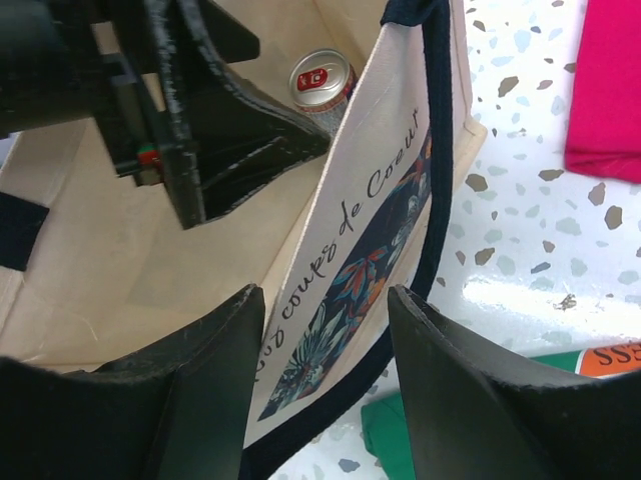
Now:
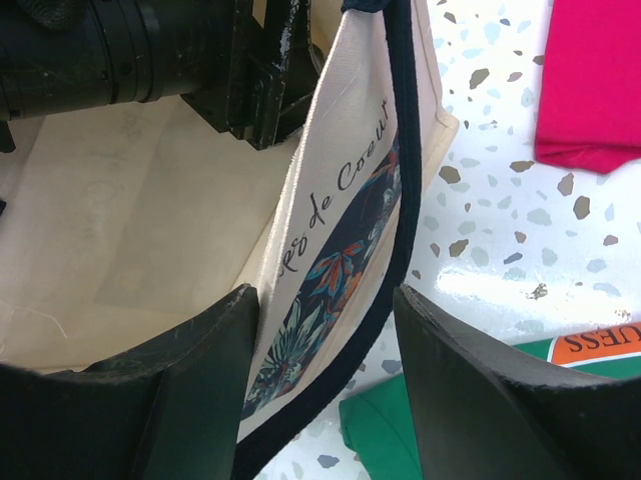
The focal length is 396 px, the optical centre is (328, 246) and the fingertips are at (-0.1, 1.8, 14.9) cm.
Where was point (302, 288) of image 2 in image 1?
[328, 293]
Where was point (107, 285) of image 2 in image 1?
[141, 284]
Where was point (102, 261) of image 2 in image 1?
[134, 263]
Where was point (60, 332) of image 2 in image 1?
[91, 332]
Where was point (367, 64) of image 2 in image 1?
[400, 75]
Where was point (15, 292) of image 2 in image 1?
[54, 292]
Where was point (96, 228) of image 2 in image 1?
[129, 232]
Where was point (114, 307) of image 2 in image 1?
[147, 306]
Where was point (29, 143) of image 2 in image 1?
[71, 152]
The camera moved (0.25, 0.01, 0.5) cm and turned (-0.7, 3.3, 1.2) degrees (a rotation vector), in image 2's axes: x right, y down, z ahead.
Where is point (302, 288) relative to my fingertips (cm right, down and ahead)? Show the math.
In image 1: (328, 293)
Lens distortion: small
Corrected for the turn = (328, 293) rotated by (0.7, -3.3, -1.2) degrees = (306, 288)
Parallax in x = 306 - 302 = 4 px, too small to triangulate
Depth by eye ~ 16.0 cm
Right of the camera = (x - centre x) * depth / focal length = (302 - 328) * 16.0 / 396 = -1.1 cm
Down from the camera = (y - centre y) * depth / focal length = (288 - 246) * 16.0 / 396 = 1.7 cm
Offset = (right, down, depth) - fingertips = (-1.1, 1.7, 16.0) - (-0.1, 1.8, 14.9) = (-1.0, -0.1, 1.1) cm
Would closing now pinch that exact spot? maybe
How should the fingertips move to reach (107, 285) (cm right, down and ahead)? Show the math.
In image 1: (141, 284)
Lens distortion: small
Corrected for the turn = (141, 284) rotated by (0.7, -3.3, -1.2) degrees = (113, 284)
Parallax in x = 113 - 107 = 6 px, too small to triangulate
Depth by eye ~ 27.9 cm
Right of the camera ~ -15.8 cm
Down from the camera ~ 2.8 cm
Offset = (right, down, depth) - fingertips = (-15.8, 2.8, 27.9) - (-0.1, 1.8, 14.9) = (-15.7, 1.0, 13.0) cm
Would closing now pinch that exact spot? no
